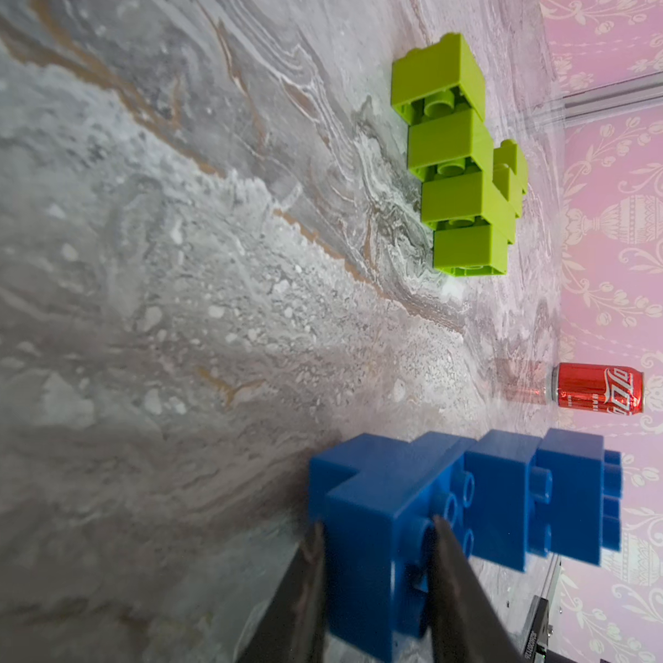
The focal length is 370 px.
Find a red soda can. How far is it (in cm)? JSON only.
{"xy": [599, 388], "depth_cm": 53.4}
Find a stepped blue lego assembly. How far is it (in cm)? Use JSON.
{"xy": [525, 493], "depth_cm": 11.2}
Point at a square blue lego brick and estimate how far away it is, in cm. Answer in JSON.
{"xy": [410, 482], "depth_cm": 9.7}
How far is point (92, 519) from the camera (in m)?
0.072
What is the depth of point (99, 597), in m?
0.073
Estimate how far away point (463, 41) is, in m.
0.148
